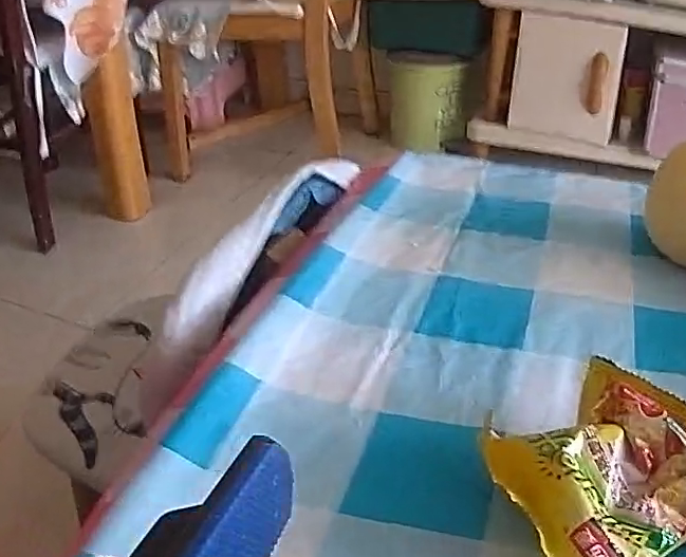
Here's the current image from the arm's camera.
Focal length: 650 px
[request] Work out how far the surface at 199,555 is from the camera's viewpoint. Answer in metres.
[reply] 0.086 m
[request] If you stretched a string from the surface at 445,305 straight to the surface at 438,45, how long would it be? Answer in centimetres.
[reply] 131.2 cm
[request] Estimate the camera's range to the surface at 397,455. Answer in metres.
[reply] 0.259 m
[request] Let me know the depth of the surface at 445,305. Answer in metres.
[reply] 0.345 m
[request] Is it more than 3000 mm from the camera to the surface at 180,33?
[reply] no
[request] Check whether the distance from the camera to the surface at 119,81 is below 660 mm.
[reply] no
